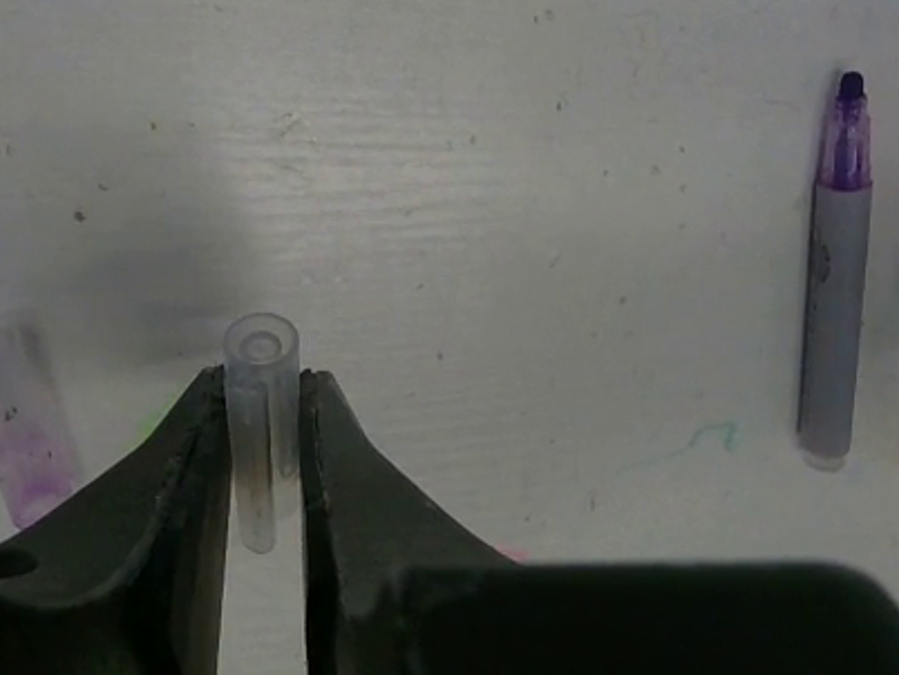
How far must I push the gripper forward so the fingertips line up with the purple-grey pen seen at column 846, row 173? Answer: 5.6 centimeters
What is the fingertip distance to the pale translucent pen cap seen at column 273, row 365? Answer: 0.4 centimeters
